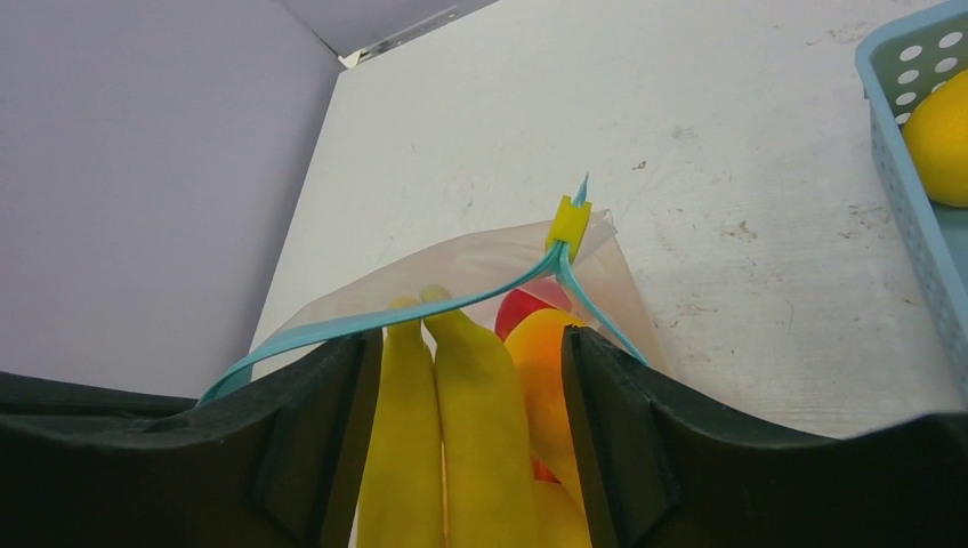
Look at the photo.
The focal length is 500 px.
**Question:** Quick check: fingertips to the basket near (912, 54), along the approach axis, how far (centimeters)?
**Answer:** 15.4

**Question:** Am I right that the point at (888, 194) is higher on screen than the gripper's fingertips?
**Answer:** yes

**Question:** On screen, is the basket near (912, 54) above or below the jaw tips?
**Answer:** above

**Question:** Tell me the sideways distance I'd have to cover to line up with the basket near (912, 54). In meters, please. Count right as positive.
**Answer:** 0.215

